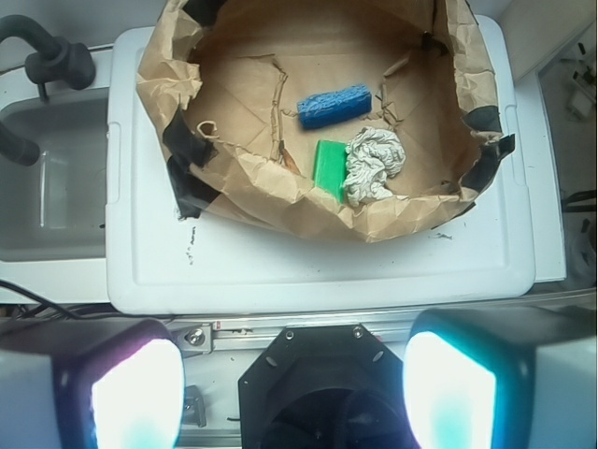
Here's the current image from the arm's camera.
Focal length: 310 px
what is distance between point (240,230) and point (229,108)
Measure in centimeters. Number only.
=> 11.7
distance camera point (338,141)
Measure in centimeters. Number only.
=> 28.6
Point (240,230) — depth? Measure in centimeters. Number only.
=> 29.4
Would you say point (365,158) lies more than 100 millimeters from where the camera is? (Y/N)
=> Y
